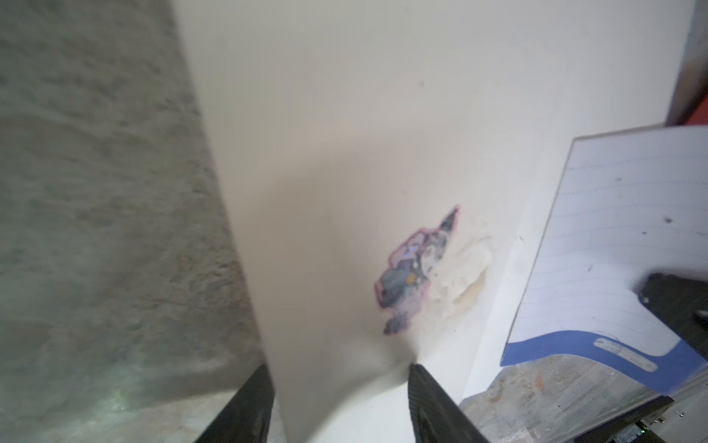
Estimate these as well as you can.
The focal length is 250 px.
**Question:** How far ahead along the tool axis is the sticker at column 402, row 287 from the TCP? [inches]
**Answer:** 0.5 in.

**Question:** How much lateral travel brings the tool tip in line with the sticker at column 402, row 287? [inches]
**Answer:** Right by 0.9 in.

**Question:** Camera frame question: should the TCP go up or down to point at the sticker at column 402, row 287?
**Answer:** Up.

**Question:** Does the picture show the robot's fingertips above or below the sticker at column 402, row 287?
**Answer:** Below.

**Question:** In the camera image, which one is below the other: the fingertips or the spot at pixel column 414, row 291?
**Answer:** The fingertips.

